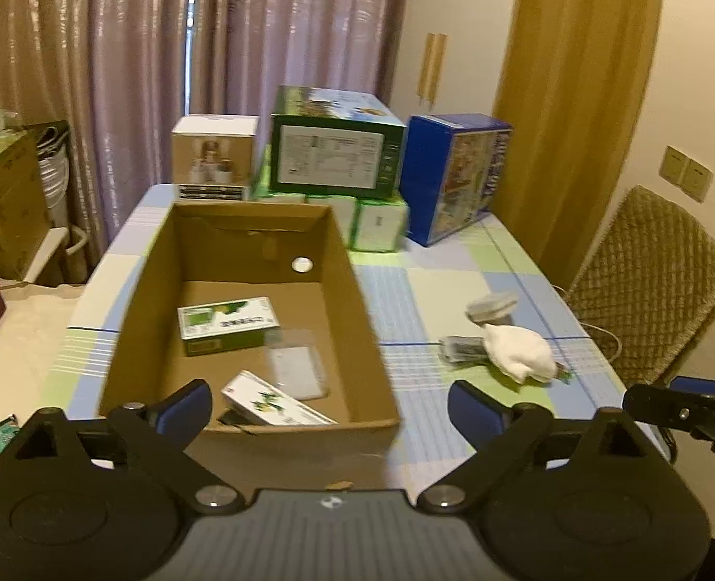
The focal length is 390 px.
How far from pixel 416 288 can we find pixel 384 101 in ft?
3.868

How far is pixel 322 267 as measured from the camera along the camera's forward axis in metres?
0.563

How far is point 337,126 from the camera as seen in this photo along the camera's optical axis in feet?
1.775

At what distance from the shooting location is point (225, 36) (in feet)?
3.930

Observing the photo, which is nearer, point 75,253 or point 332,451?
point 332,451

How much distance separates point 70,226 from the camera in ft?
4.537

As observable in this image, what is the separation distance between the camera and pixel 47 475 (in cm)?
5.0

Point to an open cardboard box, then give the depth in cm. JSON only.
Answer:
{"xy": [372, 355], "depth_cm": 32.6}

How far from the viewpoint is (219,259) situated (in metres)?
0.523

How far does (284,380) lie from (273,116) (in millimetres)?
368

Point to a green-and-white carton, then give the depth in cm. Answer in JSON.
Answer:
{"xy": [229, 324], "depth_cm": 44.0}

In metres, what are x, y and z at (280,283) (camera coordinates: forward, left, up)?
(0.564, 0.112, 0.010)

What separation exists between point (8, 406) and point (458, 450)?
2.749 ft

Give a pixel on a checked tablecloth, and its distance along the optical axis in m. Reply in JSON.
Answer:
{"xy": [446, 292], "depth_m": 0.622}

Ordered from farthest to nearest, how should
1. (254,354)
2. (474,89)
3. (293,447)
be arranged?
(474,89) > (254,354) > (293,447)

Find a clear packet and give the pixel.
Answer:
(297,367)

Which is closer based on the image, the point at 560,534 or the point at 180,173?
the point at 560,534

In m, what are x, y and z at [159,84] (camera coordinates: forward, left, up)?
(1.256, 0.778, 0.828)

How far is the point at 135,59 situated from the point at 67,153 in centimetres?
48.8

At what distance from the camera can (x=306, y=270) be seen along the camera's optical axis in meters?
0.565

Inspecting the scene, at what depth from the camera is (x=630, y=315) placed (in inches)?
33.99
